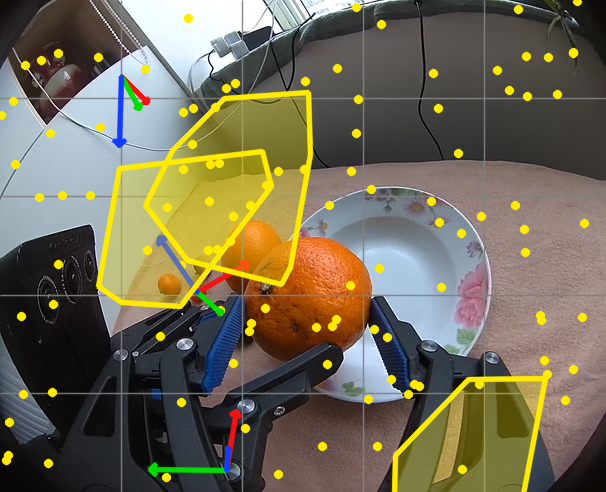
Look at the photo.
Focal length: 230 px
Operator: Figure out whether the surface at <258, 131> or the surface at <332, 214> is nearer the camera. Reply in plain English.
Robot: The surface at <332, 214> is nearer.
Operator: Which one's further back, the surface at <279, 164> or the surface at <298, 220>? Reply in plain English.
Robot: The surface at <279, 164> is deeper.
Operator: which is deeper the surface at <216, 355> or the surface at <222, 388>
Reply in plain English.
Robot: The surface at <222, 388> is farther.
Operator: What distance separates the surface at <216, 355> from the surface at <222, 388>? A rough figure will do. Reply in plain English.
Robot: That's roughly 167 millimetres.
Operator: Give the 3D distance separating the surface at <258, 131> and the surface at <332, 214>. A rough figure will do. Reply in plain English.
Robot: They're about 373 millimetres apart.
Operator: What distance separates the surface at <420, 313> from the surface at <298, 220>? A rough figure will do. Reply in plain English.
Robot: About 177 millimetres apart.
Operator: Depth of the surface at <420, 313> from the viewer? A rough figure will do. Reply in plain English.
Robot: It's about 156 millimetres away.
